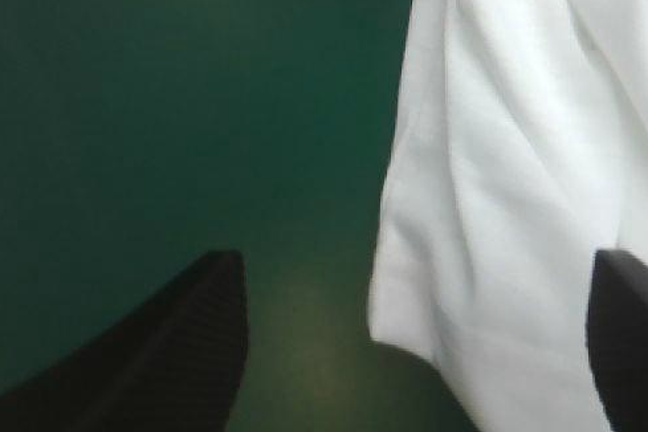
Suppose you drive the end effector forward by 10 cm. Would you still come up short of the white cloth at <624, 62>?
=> no
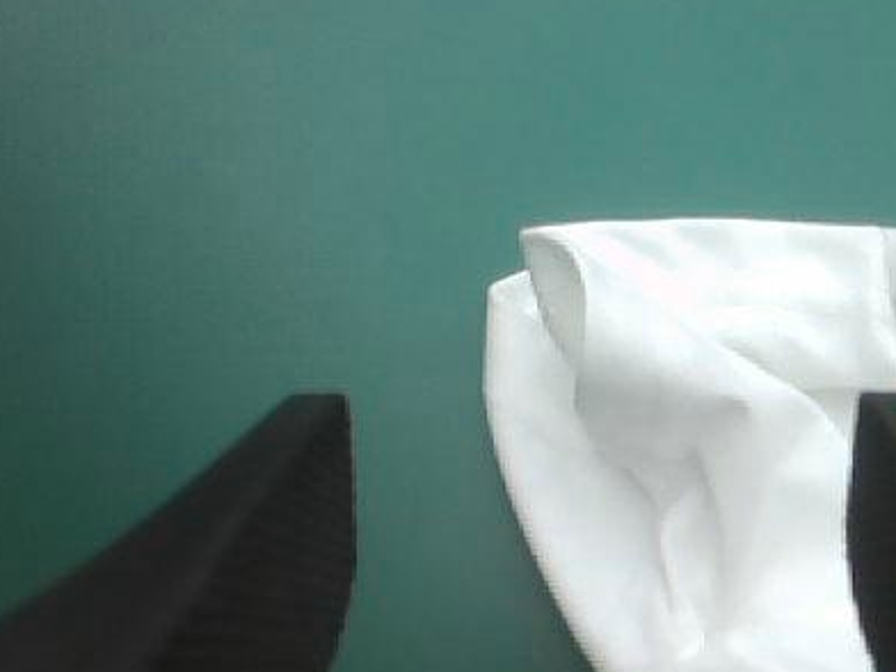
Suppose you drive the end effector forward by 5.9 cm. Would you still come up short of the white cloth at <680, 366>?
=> yes
